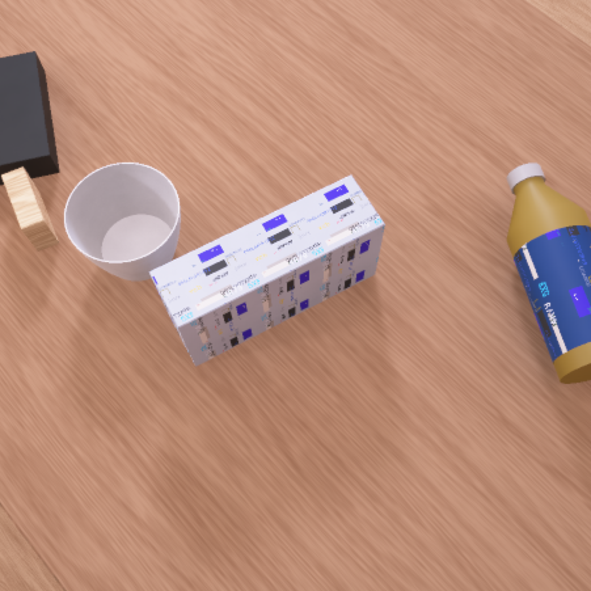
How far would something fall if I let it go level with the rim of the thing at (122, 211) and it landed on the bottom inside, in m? approximately 0.061m
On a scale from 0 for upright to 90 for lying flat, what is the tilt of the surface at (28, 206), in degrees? approximately 89 deg
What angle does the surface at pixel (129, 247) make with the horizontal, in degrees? approximately 0 deg
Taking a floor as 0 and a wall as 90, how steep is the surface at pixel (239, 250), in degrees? approximately 0 deg
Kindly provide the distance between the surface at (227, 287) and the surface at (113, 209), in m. approximately 0.170m
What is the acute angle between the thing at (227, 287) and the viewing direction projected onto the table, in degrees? approximately 63 deg
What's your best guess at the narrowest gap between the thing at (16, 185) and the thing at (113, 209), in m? approximately 0.029m
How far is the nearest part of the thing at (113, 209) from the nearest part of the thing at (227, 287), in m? approximately 0.026m
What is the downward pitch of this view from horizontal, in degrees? approximately 66 deg
